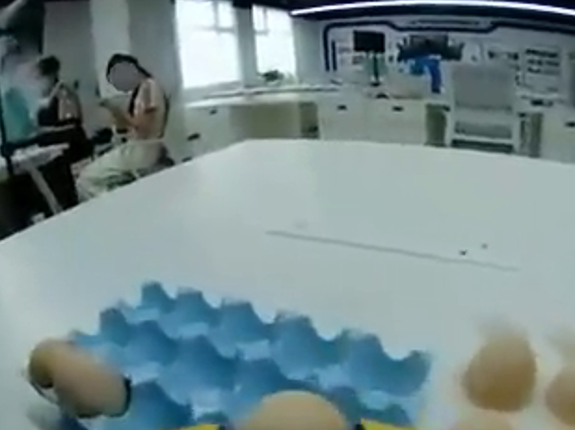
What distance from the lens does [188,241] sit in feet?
1.603

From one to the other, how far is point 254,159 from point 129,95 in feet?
5.089

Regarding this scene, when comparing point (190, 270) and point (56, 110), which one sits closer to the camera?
point (190, 270)

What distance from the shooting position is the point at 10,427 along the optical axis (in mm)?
195

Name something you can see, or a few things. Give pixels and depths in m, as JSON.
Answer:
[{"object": "blue egg tray", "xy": [231, 362], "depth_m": 0.226}]

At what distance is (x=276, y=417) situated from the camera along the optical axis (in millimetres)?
105

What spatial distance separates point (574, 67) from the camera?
2303 mm

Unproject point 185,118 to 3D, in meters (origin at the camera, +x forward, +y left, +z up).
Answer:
(3.525, 0.958, 0.920)

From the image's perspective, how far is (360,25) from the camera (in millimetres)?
6683

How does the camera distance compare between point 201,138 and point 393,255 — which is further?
point 201,138

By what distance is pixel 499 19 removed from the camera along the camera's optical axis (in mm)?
5649

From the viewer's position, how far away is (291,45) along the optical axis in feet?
21.680

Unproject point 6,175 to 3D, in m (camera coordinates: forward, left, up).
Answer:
(1.702, 1.503, 0.242)

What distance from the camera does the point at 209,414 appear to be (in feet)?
0.569

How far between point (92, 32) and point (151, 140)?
330.1 centimetres

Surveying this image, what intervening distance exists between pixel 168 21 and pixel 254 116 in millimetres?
1966

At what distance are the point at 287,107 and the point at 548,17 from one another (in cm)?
546.5

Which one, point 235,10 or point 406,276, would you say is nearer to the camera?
point 406,276
